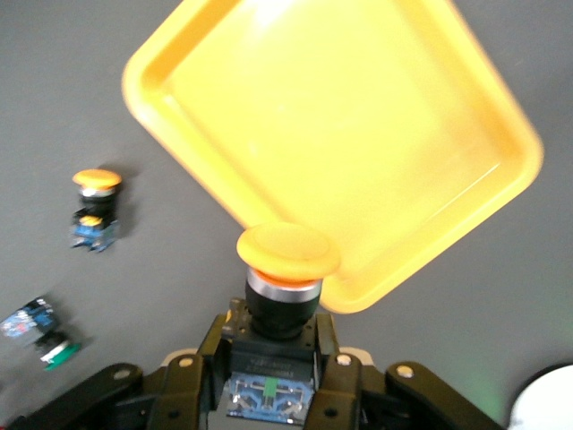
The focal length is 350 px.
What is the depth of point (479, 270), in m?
0.40
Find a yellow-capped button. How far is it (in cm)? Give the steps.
Position in the image: (287, 251)
Endpoints: (238, 243), (339, 260)
Span in pixels = sqrt((339 - 238)^2 + (260 - 243)^2) = 102 px
Actual span ≈ 4.0 cm
Depth = focal length * actual span / span in pixels = 350 * 4.0 / 102 = 13.7 cm
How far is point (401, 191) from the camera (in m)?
0.36
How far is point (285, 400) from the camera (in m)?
0.14
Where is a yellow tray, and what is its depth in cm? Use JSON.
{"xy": [356, 120], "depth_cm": 34.2}
